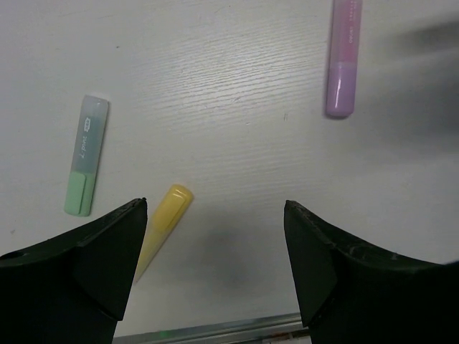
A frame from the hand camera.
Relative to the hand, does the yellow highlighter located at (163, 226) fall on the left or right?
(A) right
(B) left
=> (B) left
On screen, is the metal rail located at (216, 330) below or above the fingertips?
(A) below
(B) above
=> (A) below
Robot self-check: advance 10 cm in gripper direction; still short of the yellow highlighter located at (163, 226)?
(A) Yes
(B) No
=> (B) No
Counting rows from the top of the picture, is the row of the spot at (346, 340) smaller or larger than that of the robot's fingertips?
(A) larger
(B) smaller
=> (A) larger
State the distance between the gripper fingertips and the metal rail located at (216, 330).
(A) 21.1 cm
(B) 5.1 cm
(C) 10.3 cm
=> (A) 21.1 cm
